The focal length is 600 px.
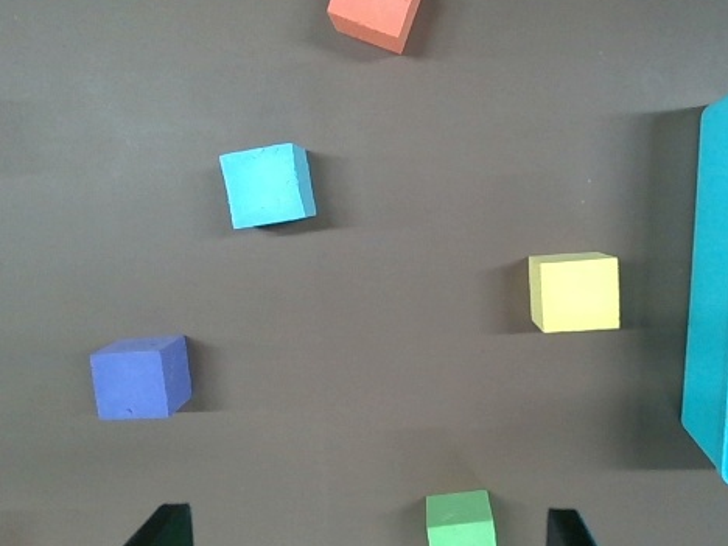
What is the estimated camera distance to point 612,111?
52.1cm

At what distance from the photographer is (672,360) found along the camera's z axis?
541mm

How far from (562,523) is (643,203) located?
463 mm

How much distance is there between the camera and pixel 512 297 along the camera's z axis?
550mm

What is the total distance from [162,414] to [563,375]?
364mm

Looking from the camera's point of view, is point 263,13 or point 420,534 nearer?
point 263,13

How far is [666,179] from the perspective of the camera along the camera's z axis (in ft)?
1.715

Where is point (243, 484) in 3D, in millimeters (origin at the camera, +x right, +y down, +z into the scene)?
(-119, 210, 599)

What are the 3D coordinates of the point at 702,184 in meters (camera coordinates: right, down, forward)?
(0.295, -0.078, 0.504)

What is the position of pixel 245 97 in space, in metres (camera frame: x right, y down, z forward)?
(-0.105, -0.156, 0.553)

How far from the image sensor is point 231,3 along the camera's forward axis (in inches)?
21.45

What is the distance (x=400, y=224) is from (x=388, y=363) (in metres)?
0.131

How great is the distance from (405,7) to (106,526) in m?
0.566

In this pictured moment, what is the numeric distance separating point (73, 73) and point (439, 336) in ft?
1.331

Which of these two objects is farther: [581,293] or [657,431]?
[657,431]

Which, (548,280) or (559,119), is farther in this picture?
(559,119)

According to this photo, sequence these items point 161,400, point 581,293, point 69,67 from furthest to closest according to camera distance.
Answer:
point 69,67 → point 161,400 → point 581,293

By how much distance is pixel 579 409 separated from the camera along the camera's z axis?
21.86 inches

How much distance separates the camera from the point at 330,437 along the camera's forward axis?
584mm

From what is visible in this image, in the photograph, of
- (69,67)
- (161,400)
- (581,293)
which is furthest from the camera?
(69,67)

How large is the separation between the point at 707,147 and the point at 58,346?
0.623 metres

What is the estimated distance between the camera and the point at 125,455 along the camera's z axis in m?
0.607

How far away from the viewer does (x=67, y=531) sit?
623 millimetres
